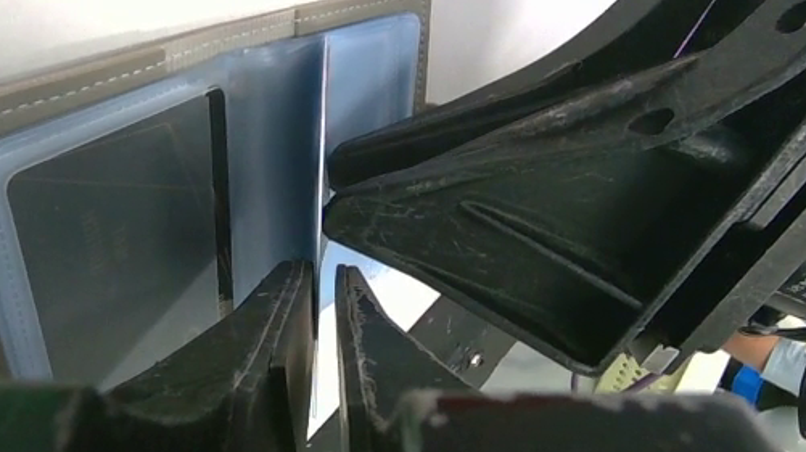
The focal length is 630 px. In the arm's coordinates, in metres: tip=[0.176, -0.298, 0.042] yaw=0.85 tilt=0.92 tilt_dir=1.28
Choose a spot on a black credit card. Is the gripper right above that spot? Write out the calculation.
Black credit card: pixel (118, 214)
Spot straight below the gripper: (243, 227)
Gap right in the image ≈ -0.033 m
Gap up in the image ≈ 0.020 m
Image right, in the arm's axes = (cos(yaw), sin(yaw)) = (cos(0.85), sin(0.85)) = (0.660, 0.751)
Image up, in the arm's axes = (-sin(yaw), cos(yaw)) = (-0.751, 0.660)
Move = gap right × image right + gap up × image up = -0.033 × (0.660, 0.751) + 0.020 × (-0.751, 0.660) = (-0.037, -0.012) m
Goal = tip + move = (0.176, -0.298) + (-0.037, -0.012) = (0.139, -0.310) m
Length of the move = √((-0.037)² + (-0.012)²) = 0.039 m
Lined up (within 0.02 m)? 0.039 ≥ 0.02, so no
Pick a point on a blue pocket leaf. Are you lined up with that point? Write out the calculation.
Blue pocket leaf: pixel (272, 132)
Spot straight below the gripper: (243, 227)
Gap right in the image ≈ 0.012 m
Gap up in the image ≈ 0.023 m
Image right, in the arm's axes = (cos(yaw), sin(yaw)) = (cos(0.85), sin(0.85)) = (0.660, 0.751)
Image up, in the arm's axes = (-sin(yaw), cos(yaw)) = (-0.751, 0.660)
Move = gap right × image right + gap up × image up = 0.012 × (0.660, 0.751) + 0.023 × (-0.751, 0.660) = (-0.009, 0.024) m
Goal = tip + move = (0.176, -0.298) + (-0.009, 0.024) = (0.167, -0.274) m
Length of the move = √((-0.009)² + 0.024²) = 0.026 m
Lined up (within 0.02 m)? 0.026 ≥ 0.02, so no
